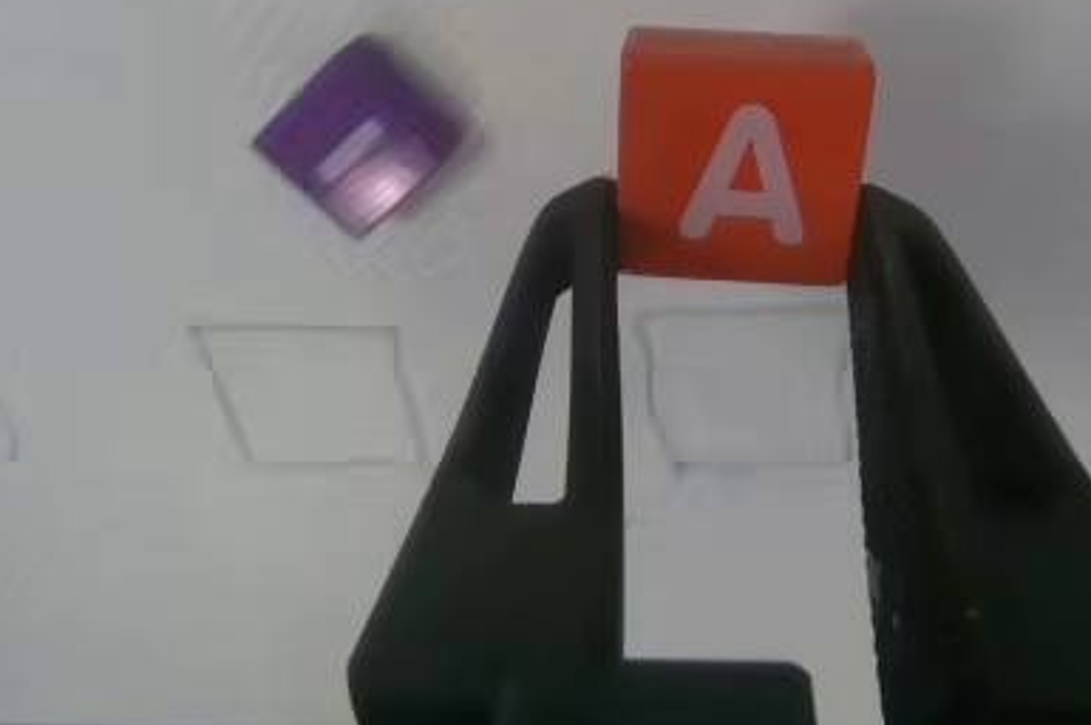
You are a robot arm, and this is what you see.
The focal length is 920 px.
The width of the block located at x=746, y=157 is 0.03 m.
